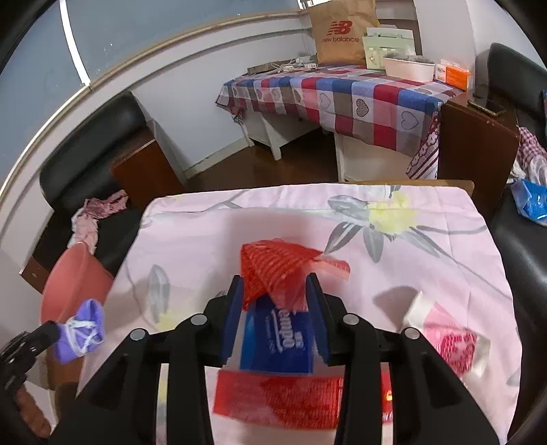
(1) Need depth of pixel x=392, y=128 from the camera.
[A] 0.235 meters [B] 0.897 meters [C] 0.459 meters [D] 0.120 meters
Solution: [C] 0.459 meters
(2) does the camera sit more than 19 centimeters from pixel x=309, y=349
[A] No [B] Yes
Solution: [A] No
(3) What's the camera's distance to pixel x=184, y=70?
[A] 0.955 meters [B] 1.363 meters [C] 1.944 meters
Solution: [A] 0.955 meters
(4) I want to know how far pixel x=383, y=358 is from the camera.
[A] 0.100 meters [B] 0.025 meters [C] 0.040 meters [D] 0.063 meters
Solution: [D] 0.063 meters
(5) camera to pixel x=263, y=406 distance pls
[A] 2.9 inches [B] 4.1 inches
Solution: [B] 4.1 inches
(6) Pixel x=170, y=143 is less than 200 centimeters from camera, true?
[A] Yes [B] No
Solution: [A] Yes
